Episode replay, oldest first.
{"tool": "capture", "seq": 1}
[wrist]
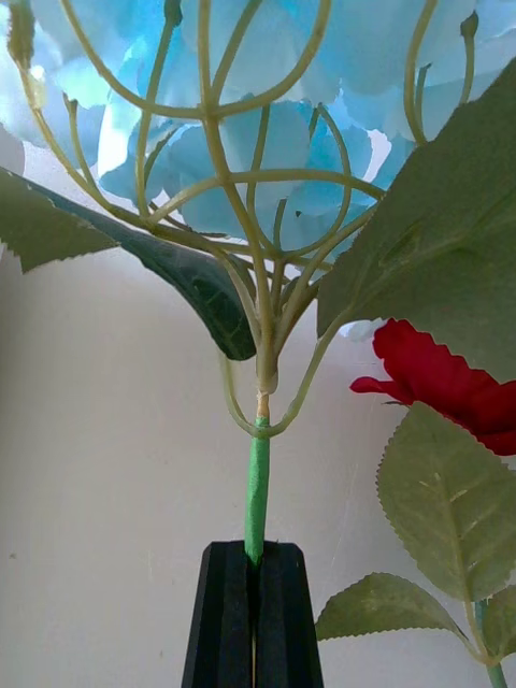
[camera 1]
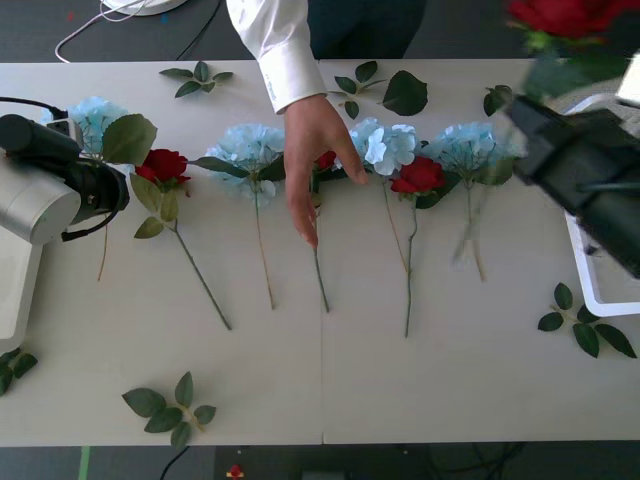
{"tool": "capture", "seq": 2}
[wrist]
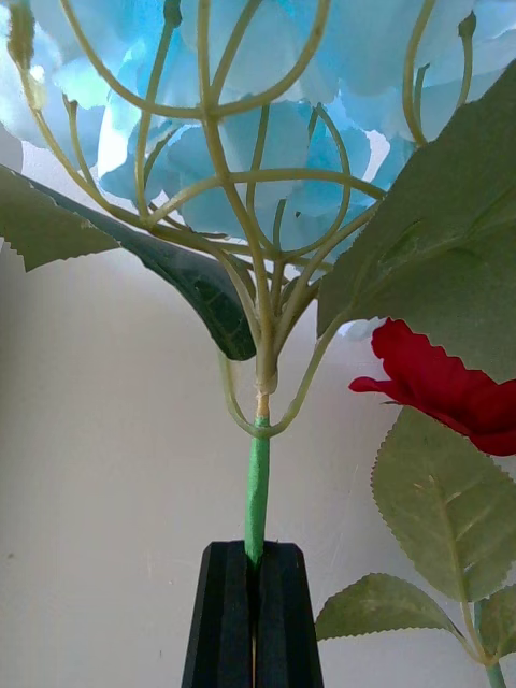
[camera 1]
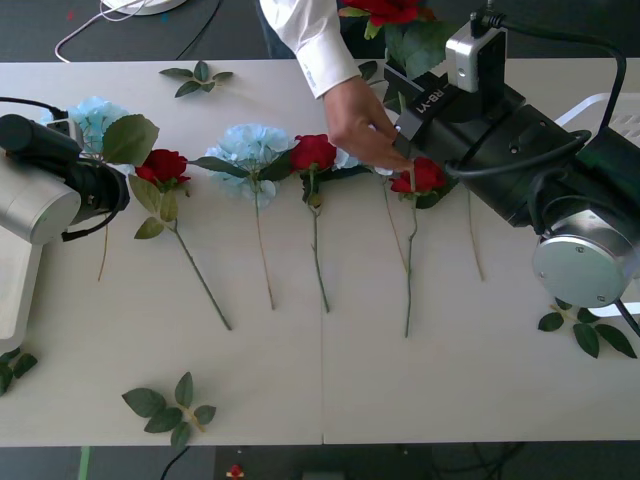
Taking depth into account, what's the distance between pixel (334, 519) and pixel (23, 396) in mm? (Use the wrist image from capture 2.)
154 mm
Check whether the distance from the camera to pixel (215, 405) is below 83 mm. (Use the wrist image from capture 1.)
No
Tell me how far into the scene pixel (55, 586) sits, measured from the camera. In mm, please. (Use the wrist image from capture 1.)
190 mm
